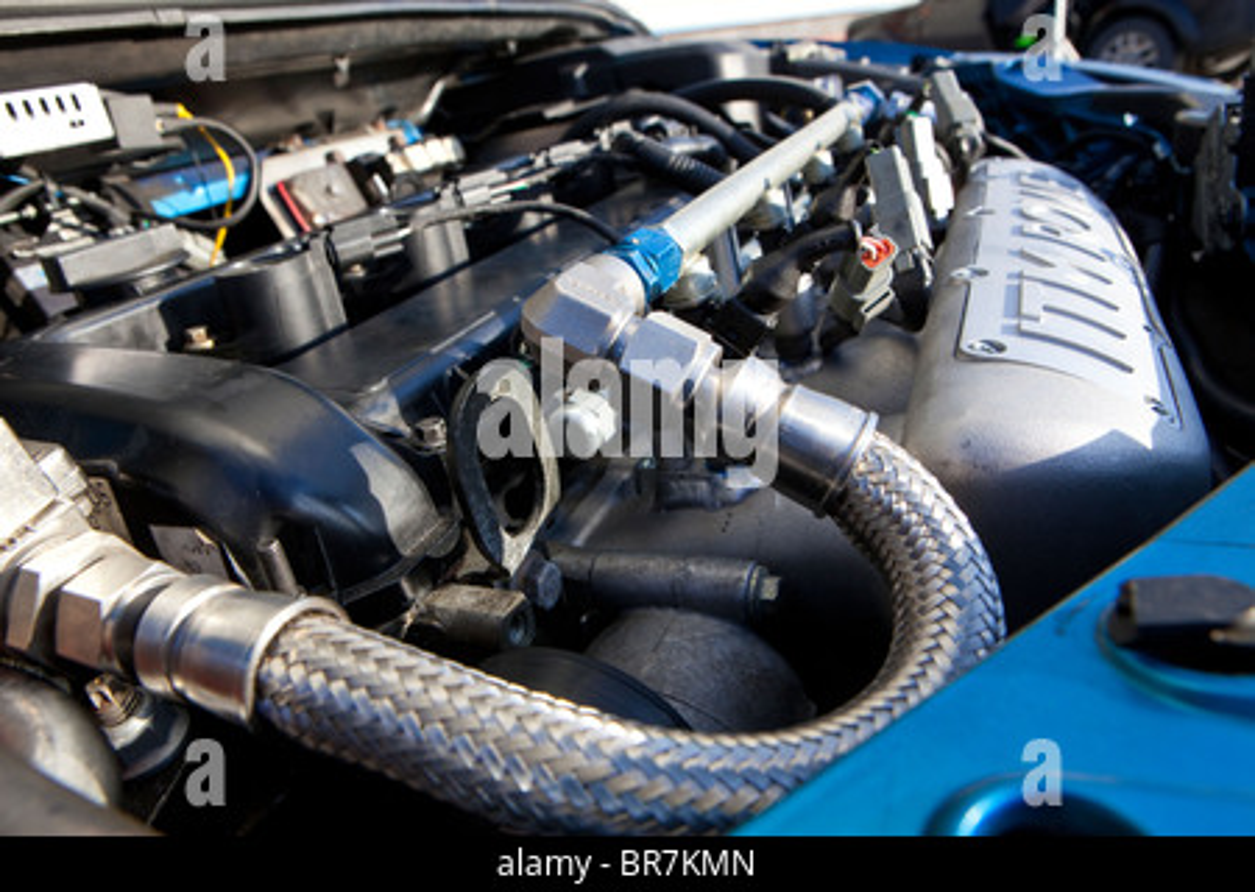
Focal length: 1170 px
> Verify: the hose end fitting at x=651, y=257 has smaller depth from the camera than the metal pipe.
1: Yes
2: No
1
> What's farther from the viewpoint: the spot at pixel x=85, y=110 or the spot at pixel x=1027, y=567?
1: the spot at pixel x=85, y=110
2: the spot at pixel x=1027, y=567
1
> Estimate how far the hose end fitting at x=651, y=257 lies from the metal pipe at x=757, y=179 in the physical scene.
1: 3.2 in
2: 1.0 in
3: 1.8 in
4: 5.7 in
4
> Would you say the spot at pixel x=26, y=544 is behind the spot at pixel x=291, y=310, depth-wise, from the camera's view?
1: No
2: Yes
1
